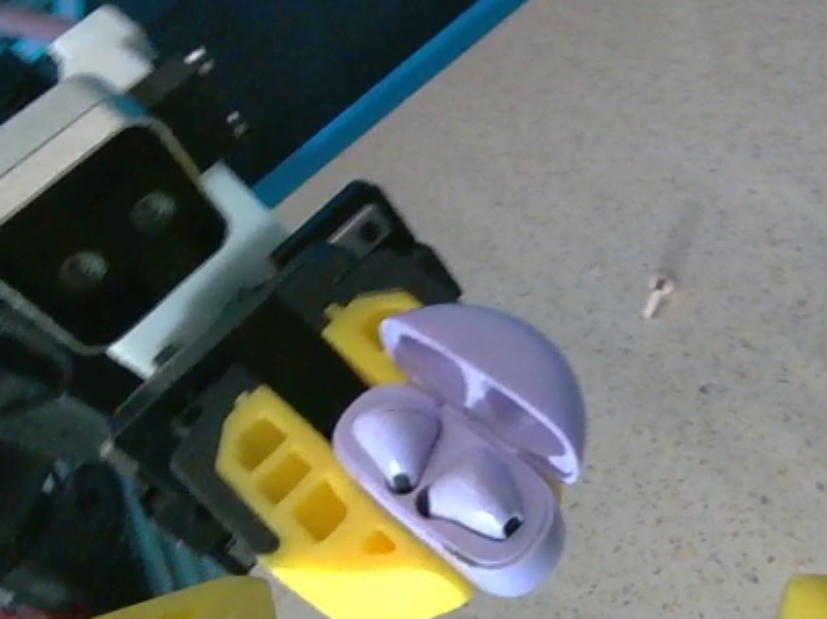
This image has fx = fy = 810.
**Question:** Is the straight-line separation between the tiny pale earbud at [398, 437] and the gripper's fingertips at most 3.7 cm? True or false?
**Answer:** false

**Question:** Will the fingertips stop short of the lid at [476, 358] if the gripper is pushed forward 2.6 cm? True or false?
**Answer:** true

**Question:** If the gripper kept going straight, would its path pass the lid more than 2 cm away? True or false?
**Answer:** false

